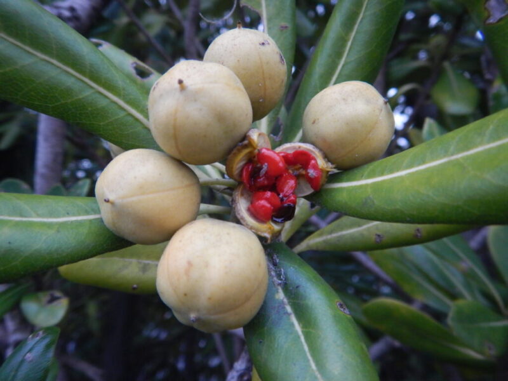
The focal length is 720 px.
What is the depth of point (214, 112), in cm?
8.9
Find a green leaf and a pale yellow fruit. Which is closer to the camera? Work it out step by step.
Green leaf: at (373, 235), depth ≈ 11.4 cm
Pale yellow fruit: at (213, 275), depth ≈ 8.4 cm
Compare the depths: 8.4 < 11.4
Closer to the camera: pale yellow fruit
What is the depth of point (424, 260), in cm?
15.7
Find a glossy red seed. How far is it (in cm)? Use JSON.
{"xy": [314, 174], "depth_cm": 9.7}
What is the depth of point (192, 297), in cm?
8.5
